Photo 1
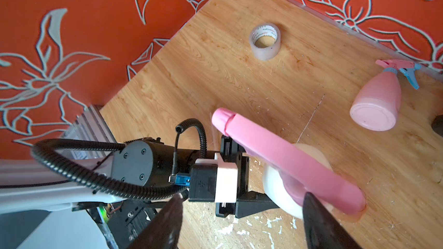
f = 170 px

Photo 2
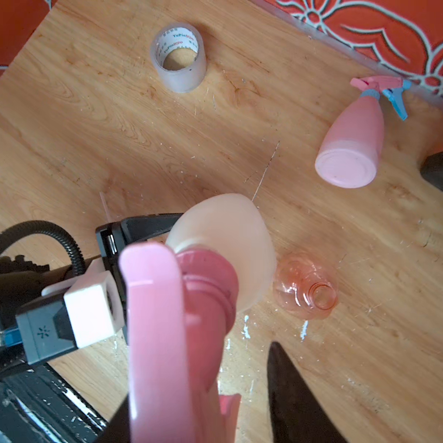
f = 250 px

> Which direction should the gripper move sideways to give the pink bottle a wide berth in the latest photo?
Left
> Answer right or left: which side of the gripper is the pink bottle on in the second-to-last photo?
Right
